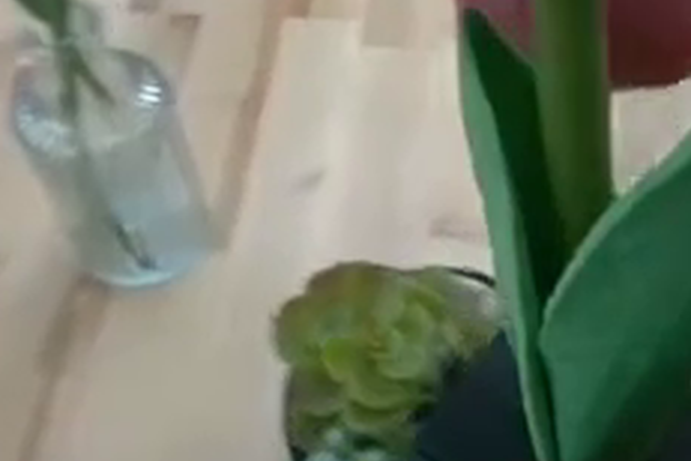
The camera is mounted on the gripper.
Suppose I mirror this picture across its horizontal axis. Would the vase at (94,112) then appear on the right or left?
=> left
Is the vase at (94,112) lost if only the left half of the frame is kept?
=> no
